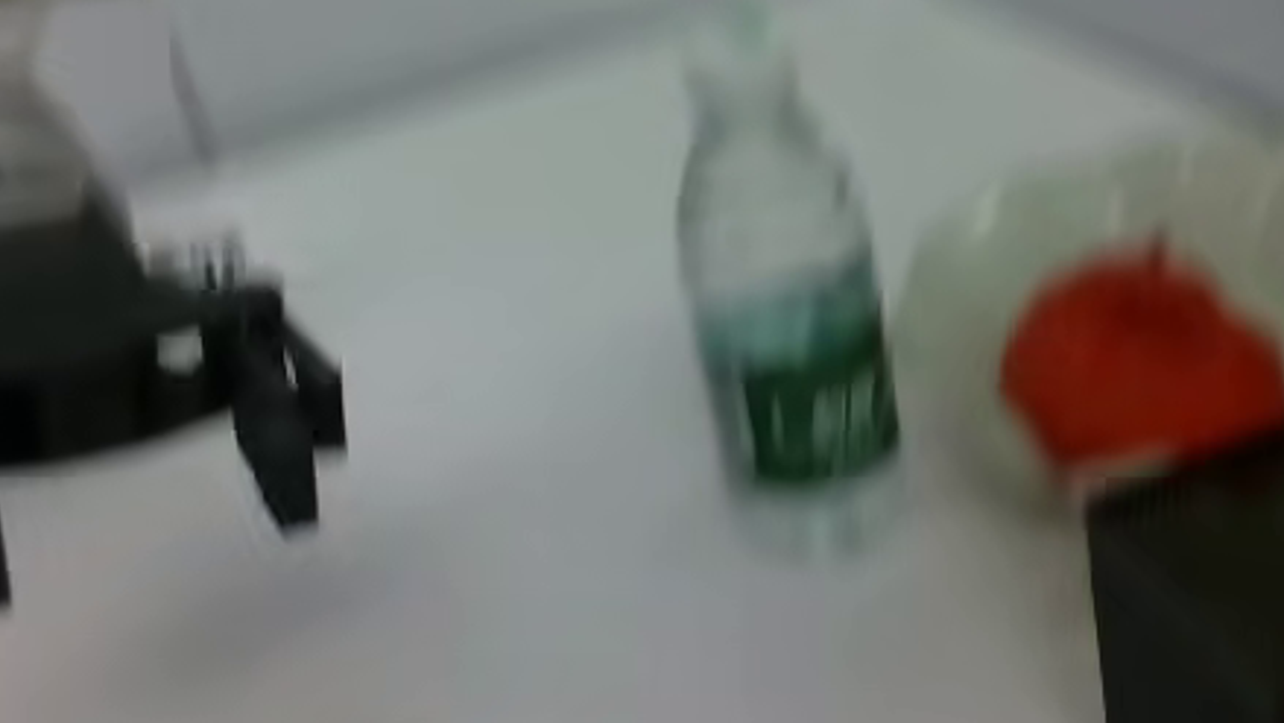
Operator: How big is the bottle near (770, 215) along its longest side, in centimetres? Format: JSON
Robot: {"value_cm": 17}
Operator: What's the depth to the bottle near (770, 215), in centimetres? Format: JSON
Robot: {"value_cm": 52}
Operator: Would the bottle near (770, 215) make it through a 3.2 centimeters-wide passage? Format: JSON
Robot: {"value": false}
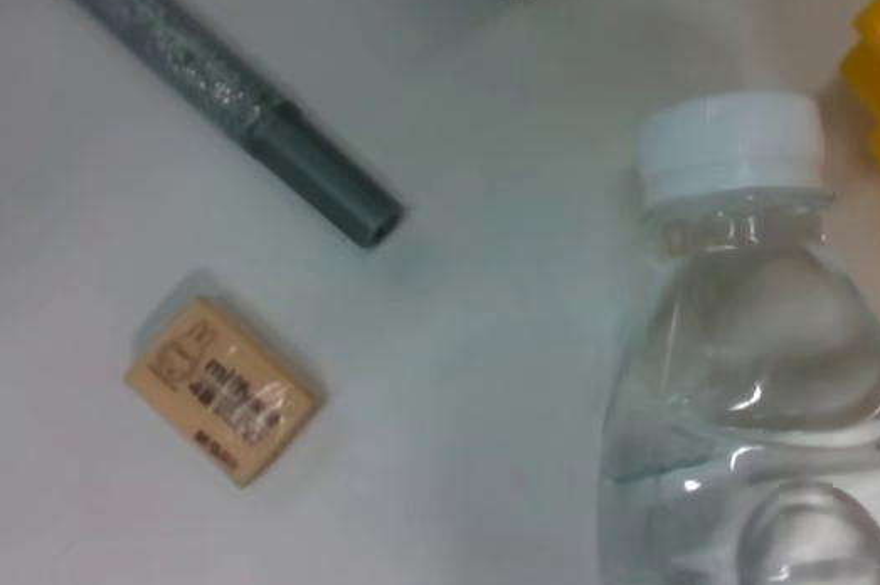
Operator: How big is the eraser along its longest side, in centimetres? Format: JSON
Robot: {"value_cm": 3}
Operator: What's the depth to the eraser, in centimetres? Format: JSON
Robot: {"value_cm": 20}
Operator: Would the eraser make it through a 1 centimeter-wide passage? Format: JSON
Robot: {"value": false}
